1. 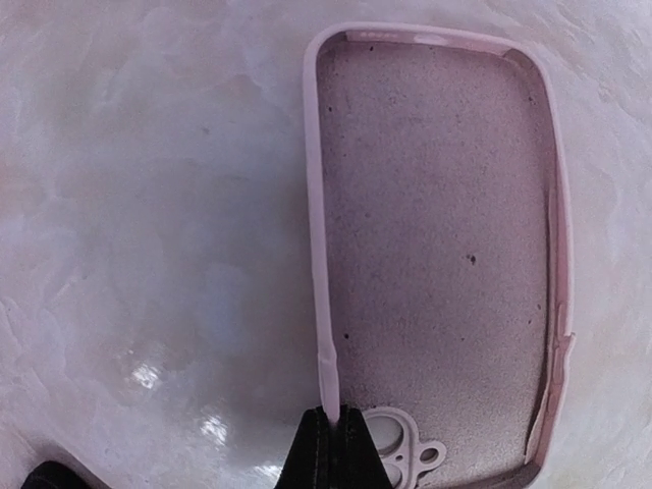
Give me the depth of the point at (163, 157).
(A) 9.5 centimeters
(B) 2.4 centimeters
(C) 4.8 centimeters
(A)
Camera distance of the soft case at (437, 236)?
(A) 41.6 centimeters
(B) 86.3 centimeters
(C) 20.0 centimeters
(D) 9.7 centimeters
(D)
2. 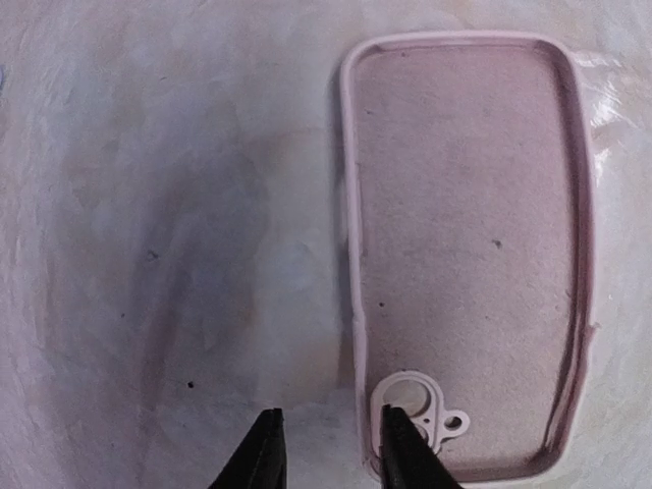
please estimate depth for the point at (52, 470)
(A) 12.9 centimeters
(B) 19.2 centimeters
(B)
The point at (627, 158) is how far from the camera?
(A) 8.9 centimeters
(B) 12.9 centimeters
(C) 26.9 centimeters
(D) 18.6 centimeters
(A)
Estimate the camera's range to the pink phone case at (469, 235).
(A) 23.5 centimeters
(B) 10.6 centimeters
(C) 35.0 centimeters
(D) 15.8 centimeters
(B)
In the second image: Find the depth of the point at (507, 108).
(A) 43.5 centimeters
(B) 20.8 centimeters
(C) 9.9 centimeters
(C)
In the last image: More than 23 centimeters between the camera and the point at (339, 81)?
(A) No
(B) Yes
(A)
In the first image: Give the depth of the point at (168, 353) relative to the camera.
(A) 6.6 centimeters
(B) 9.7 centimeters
(B)
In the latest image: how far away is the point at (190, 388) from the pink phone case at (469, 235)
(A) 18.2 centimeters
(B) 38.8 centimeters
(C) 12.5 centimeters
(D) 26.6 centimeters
(C)
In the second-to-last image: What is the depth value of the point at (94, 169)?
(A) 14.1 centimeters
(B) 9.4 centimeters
(B)
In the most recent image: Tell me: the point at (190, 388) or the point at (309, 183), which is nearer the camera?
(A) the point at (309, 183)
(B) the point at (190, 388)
(A)
